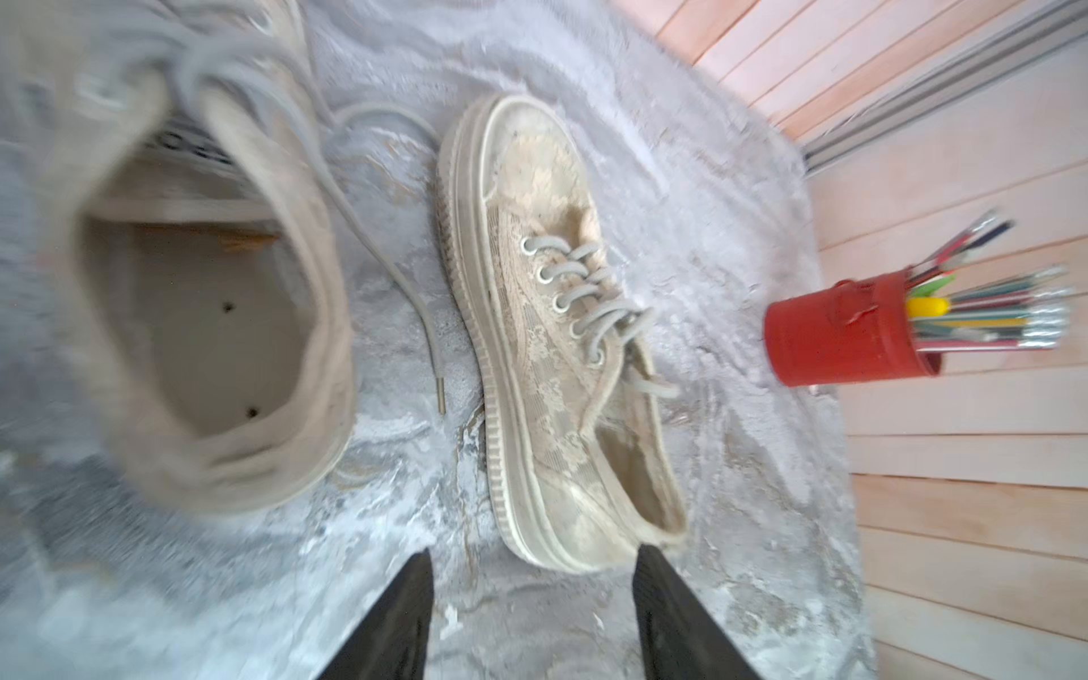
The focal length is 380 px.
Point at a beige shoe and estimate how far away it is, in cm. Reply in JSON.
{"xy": [579, 473], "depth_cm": 17.5}
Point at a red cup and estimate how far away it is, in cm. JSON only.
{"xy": [836, 334], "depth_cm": 34.7}
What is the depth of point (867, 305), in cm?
32.9
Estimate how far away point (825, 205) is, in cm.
57.1
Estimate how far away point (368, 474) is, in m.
0.186
